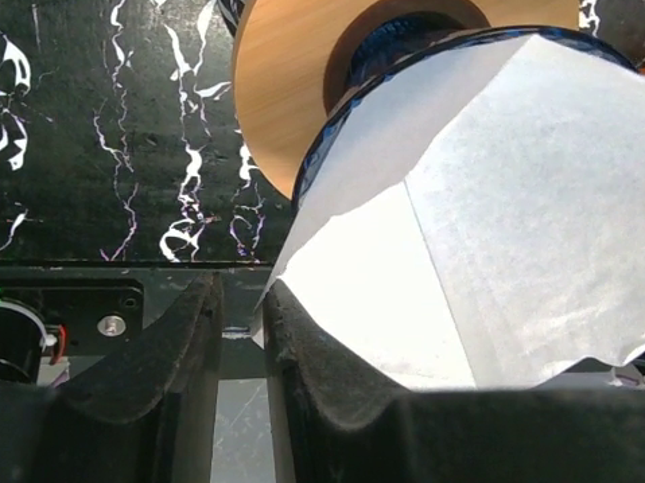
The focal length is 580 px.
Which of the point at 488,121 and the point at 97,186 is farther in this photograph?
the point at 97,186

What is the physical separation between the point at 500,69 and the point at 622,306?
0.07 m

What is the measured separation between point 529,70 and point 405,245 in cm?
4.5

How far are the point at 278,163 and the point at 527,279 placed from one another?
0.310 feet

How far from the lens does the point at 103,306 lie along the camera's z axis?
0.41 m

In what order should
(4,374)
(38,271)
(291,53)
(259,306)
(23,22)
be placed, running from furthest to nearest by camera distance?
(259,306) → (38,271) → (4,374) → (23,22) → (291,53)

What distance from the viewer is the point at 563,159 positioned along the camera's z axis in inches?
5.28

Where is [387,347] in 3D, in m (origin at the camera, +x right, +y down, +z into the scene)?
(0.015, 0.026, 0.147)

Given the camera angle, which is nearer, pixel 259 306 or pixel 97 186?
pixel 97 186

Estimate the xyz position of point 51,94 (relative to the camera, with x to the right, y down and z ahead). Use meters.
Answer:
(-0.152, -0.082, 0.307)

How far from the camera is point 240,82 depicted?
18.6 centimetres

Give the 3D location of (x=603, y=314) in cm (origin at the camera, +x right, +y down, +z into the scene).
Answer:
(7.0, 1.8, 15.7)

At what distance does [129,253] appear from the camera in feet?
1.27

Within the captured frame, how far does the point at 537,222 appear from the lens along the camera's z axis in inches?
5.61

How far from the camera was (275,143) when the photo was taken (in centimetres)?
20.2

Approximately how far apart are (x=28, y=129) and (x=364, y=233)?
0.26 metres

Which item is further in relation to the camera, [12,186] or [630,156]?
[12,186]

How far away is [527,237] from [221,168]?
0.25 meters

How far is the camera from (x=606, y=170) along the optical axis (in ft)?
0.45

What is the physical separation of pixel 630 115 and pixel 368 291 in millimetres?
68

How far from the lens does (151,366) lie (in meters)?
0.08

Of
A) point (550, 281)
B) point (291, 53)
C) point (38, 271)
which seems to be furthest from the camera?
point (38, 271)

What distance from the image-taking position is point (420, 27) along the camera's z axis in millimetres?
188
